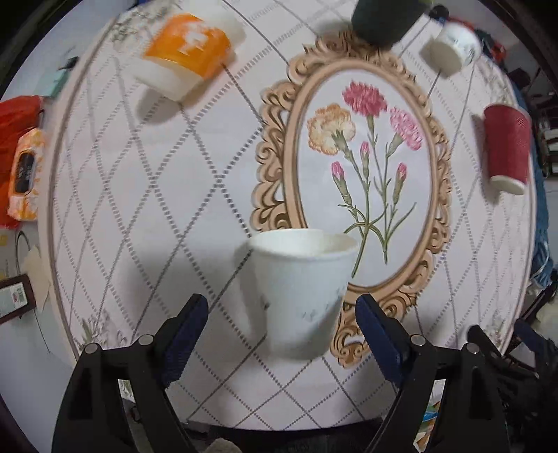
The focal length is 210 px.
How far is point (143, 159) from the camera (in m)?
0.167
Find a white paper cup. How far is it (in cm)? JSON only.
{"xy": [303, 268], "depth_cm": 11.1}
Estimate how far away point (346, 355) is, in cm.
19.2
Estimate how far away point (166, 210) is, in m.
0.173
